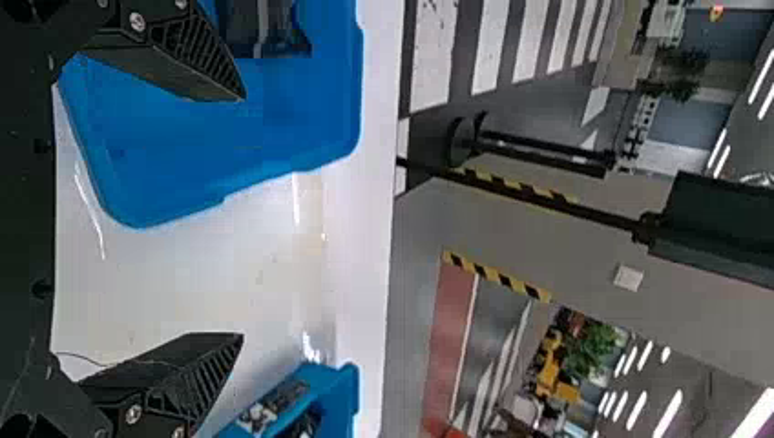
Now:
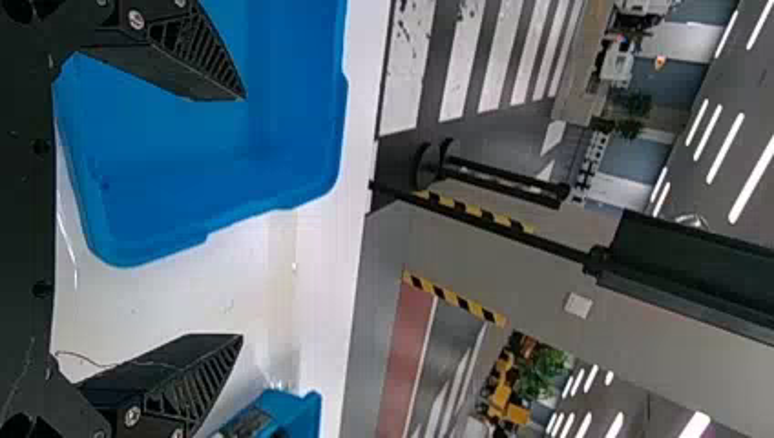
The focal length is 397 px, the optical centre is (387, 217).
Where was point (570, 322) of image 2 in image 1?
[620, 295]
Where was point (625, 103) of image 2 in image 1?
[676, 62]
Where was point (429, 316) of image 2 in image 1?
[471, 296]
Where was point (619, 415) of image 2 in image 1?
[678, 392]
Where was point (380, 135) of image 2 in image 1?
[410, 112]
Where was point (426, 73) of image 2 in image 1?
[455, 45]
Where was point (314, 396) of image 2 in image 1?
[351, 368]
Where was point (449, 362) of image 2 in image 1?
[494, 341]
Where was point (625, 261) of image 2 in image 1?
[679, 227]
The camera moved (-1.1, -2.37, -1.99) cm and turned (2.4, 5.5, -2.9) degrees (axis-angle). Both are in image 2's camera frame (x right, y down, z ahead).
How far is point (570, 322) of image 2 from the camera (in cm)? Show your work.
Match in image 1: (620, 295)
Lens distortion: small
Corrected for the turn = (620, 295) rotated by (-2.4, -5.5, 2.9) degrees = (569, 318)
Shift in y = 318 - 322 = -4 px, too small to triangulate
Depth by eye ≈ 237.2 cm
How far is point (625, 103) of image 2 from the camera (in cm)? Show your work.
Match in image 1: (676, 62)
Lens distortion: small
Corrected for the turn = (676, 62) rotated by (-2.4, -5.5, 2.9) degrees = (624, 102)
Shift in x = 624 - 625 = -1 px, too small to triangulate
Depth by eye ≈ 974.8 cm
